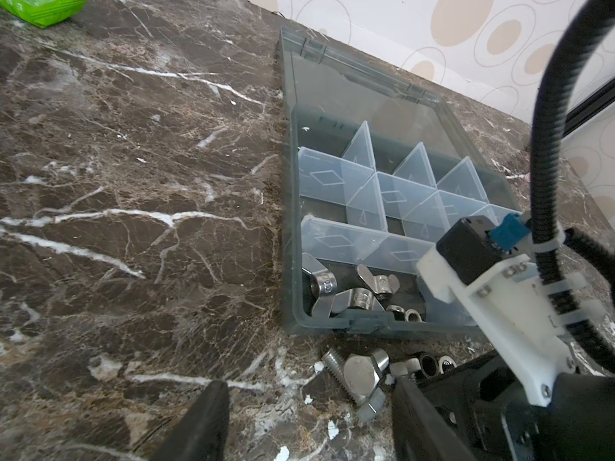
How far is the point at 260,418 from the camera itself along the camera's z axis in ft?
0.605

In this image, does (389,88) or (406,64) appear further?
(406,64)

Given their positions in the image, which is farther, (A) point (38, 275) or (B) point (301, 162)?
(B) point (301, 162)

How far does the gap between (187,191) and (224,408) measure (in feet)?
0.625

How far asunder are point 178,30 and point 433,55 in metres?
0.471

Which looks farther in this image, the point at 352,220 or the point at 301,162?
the point at 352,220

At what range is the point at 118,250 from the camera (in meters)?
0.201

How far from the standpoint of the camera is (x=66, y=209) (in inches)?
7.92

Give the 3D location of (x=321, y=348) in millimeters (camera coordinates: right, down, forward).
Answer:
(11, 87, 222)

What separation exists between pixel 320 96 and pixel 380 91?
0.125 metres

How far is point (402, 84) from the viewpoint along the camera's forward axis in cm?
47.5

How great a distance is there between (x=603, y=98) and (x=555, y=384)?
0.824m

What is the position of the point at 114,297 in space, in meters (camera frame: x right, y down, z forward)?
(-0.127, 0.041, 0.186)

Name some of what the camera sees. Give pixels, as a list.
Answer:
- box [288, 229]

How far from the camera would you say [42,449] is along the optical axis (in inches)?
5.63

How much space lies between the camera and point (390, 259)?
0.259 metres

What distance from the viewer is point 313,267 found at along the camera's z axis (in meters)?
0.236

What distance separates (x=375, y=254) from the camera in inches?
9.92
